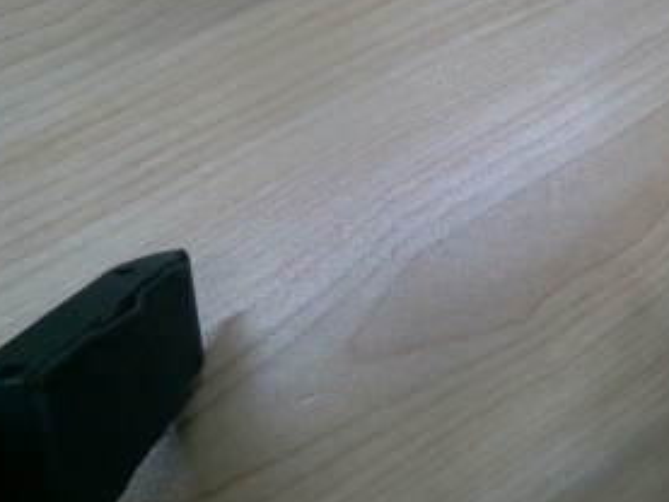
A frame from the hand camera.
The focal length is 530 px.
Please report the distance between the lens and point (643, 13). [inches] -> 5.0 inches
Please report the distance between the lens and point (532, 290). [inches] -> 3.9 inches
Please report the distance between the lens and point (448, 119). [inches] -> 4.7 inches
Please report the distance between the lens and point (213, 42). [inches] -> 5.3 inches
